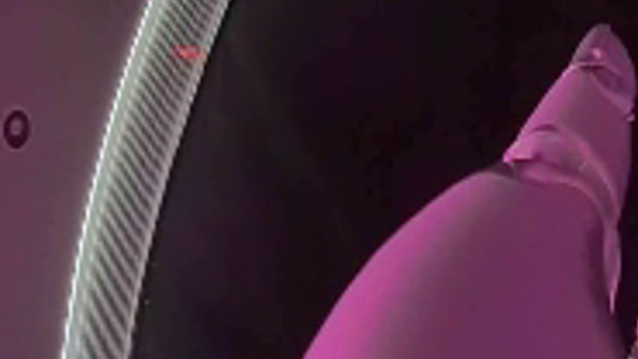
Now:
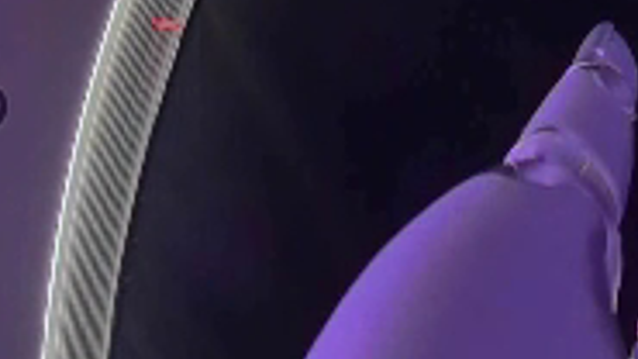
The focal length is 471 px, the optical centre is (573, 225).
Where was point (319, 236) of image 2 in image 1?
[336, 275]
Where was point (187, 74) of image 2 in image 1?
[209, 102]
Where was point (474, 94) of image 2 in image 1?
[493, 140]
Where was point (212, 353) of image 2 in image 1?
out of view
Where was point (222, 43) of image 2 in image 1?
[243, 73]
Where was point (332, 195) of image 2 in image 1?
[351, 234]
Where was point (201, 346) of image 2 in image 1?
out of view
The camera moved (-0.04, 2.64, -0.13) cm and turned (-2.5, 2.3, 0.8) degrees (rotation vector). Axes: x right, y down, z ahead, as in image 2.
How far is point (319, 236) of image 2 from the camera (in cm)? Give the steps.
Same point in image 1: (336, 275)
Lens distortion: too large to triangulate
Estimated depth ~ 71.8 cm
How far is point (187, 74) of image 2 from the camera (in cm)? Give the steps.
Same point in image 1: (209, 102)
Lens distortion: too large to triangulate
Estimated depth ~ 96.9 cm
